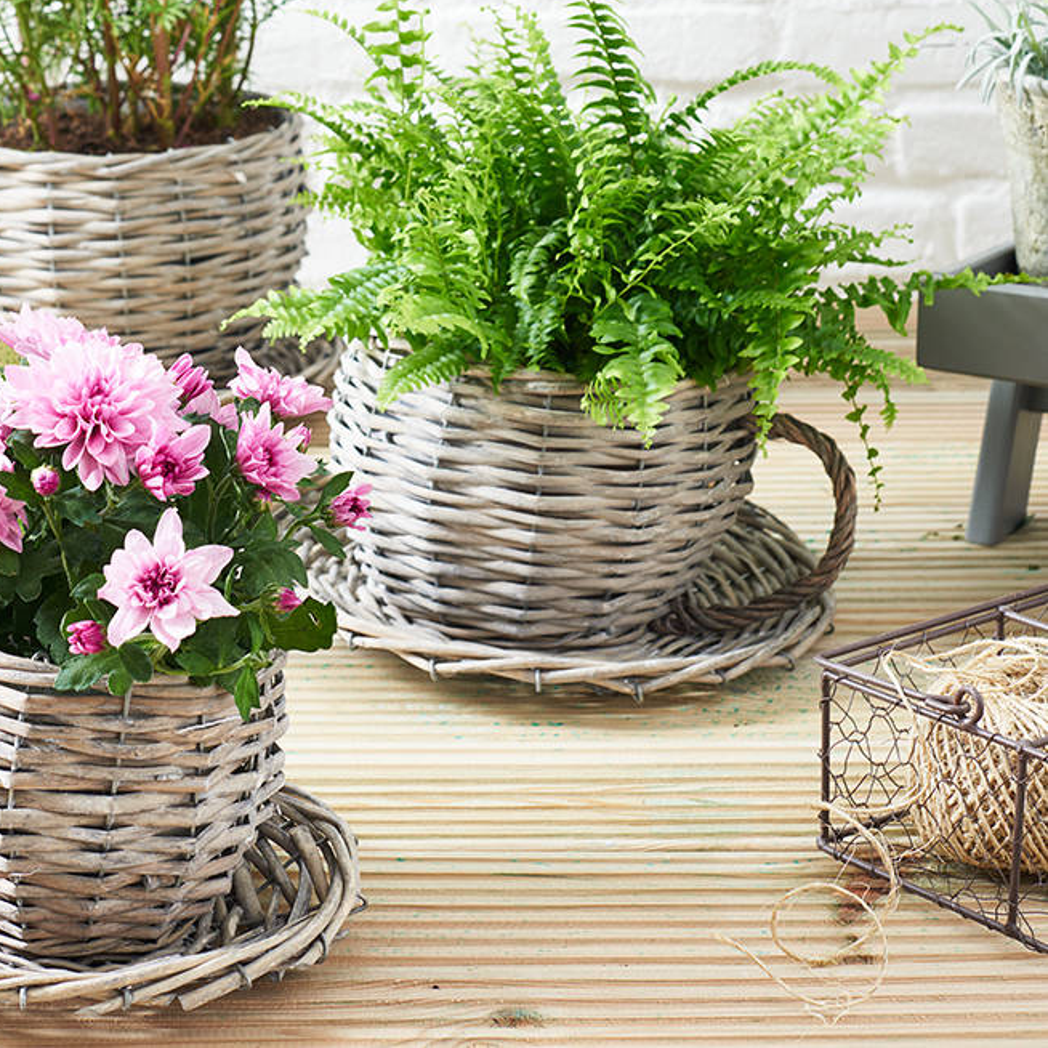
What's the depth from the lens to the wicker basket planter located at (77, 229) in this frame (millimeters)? The camera is 1673mm from the wicker basket planter located at (77, 229).
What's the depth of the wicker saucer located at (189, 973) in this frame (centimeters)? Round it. Maybe 114cm.
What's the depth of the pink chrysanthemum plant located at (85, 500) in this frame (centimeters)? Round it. Around 113cm.
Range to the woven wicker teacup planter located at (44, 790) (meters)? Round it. It's about 1.13m away.
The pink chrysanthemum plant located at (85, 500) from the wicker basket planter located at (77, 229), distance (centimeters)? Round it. Somewhere around 55cm.
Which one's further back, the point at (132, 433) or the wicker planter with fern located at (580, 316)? The wicker planter with fern located at (580, 316), I'd say.
